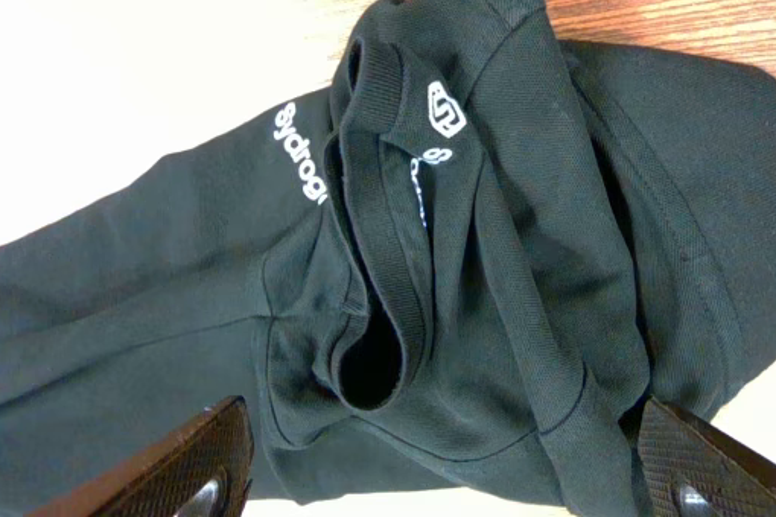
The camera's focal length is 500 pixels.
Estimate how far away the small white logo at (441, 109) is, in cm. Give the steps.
Physical size ~ 1.8 cm
Edge pixels: (427, 88), (457, 133)
Size in pixels = sqrt((457 - 427)**2 + (133 - 88)**2) = 54 px
Distance from the camera = focal length * physical size / size in pixels = 500 * 1.8 / 54 = 16.7 cm
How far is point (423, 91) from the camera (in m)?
0.167
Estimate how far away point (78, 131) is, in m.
0.254
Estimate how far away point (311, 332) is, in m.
0.228
